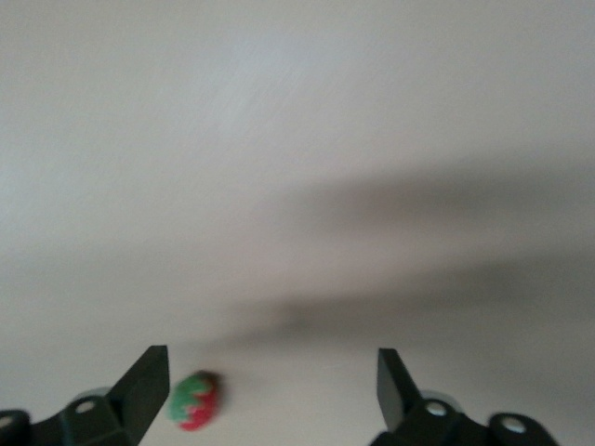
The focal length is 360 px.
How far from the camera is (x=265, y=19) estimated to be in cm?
18.9

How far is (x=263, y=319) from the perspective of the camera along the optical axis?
0.228 meters

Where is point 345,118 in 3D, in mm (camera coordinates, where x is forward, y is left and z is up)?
(193, -24, 57)

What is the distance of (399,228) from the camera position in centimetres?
20.1

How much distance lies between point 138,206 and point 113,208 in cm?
1.7

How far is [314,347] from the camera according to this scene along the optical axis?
226mm

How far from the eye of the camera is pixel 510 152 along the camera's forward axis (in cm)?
18.3

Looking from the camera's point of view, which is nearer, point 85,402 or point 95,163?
point 85,402

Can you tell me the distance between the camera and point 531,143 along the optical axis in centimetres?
18.1

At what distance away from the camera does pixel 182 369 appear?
0.245 metres

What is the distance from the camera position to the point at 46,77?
216 mm

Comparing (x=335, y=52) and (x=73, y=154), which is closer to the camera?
(x=335, y=52)

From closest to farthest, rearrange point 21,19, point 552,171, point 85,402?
point 85,402
point 552,171
point 21,19

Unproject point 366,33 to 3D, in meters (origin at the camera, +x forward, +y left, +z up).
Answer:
(0.183, -0.034, 0.097)

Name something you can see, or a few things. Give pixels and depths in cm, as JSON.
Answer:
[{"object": "strawberry", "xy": [194, 400], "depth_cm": 23.2}]

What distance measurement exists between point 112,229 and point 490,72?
237mm

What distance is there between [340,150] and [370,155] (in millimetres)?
16

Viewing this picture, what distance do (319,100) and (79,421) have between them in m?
0.170
